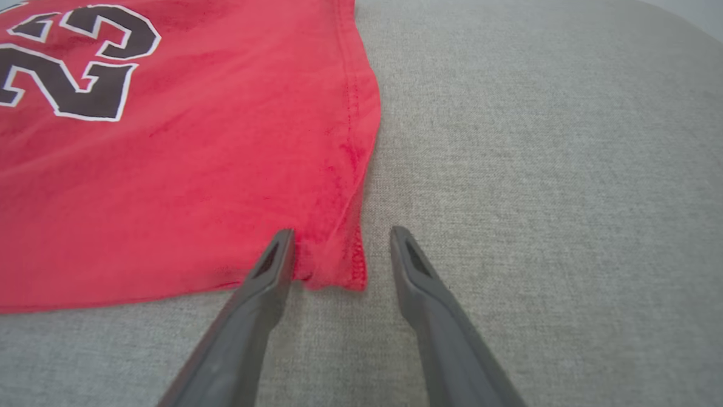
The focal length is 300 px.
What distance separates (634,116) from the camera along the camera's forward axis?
16.1cm

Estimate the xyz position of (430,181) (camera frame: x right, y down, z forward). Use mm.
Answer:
(31, -9, 133)

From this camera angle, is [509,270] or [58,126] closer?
[509,270]

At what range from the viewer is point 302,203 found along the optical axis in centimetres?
12.8

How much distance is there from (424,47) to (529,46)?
7.3 cm

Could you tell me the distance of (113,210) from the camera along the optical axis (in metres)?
0.128

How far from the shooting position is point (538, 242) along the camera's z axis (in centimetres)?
11.5

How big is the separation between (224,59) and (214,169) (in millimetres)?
88

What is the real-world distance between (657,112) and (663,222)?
8.4 centimetres

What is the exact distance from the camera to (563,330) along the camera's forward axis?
9.7 cm

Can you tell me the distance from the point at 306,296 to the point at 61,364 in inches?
3.62

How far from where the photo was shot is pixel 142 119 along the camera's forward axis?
153 mm

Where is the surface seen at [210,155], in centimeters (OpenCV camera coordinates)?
(-7.3, -2.3, 14.3)

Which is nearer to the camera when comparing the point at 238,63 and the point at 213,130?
the point at 213,130

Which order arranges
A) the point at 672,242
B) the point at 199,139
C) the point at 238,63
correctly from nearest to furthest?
the point at 672,242 < the point at 199,139 < the point at 238,63

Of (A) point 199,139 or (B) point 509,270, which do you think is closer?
(B) point 509,270

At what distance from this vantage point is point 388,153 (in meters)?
0.144

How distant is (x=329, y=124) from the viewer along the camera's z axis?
15.5 cm

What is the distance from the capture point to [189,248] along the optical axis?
117 mm

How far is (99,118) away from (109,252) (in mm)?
87

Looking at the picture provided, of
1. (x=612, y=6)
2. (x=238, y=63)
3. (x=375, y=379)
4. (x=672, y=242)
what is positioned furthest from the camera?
(x=612, y=6)

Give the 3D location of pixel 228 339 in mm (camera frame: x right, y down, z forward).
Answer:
(-31, 31, 65)

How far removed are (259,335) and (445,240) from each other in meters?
0.076
